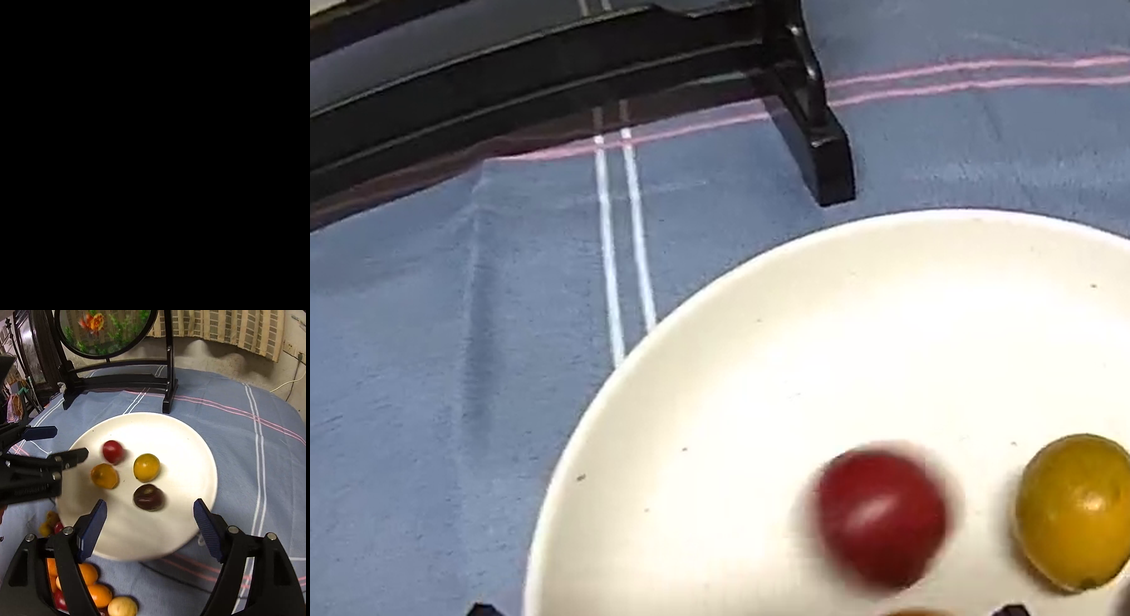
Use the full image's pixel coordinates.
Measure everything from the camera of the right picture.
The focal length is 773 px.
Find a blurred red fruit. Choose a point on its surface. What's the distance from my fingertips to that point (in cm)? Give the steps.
Where the fingertips would meet: at (742, 611), depth ≈ 13.1 cm
Blurred red fruit: at (878, 512), depth ≈ 18.9 cm
Forward = object depth - fingertip depth = 18.9 - 13.1 = 5.8 cm
Right of the fingertips ≈ 3.4 cm
Down from the fingertips ≈ -0.9 cm
Straight-line distance = √(forward² + right² + down²) = √(5.8² + 3.4² + (-0.9)²) = 6.8 cm
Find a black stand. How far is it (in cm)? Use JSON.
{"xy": [442, 75], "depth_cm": 29.5}
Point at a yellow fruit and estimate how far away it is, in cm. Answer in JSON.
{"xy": [1077, 512], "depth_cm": 18.6}
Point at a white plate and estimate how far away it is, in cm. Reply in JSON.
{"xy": [994, 320], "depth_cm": 24.9}
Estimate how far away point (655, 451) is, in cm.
22.7
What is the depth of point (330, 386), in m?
0.274
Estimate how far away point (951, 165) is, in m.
0.310
